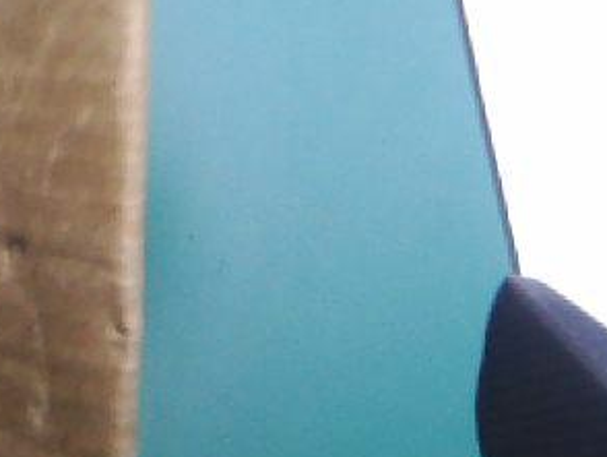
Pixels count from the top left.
Operator: Hey, which is nearer the camera, the surface at [48, 38] or the surface at [314, 195]?
Robot: That would be the surface at [48, 38].
Operator: Camera distance of the surface at [496, 168]?
Robot: 26.3 centimeters, roughly.
Operator: Does the surface at [446, 398] lie beyond 11 centimeters of the camera?
Robot: Yes
Operator: How far from the camera would you say the surface at [178, 125] is?
Robot: I'd say 23.3 centimeters.
Operator: The surface at [184, 214] is how far from the camera?
Robot: 23.6 centimeters.
Operator: I'd like the distance from the camera to the surface at [382, 280].
Robot: 25.4 centimeters from the camera.
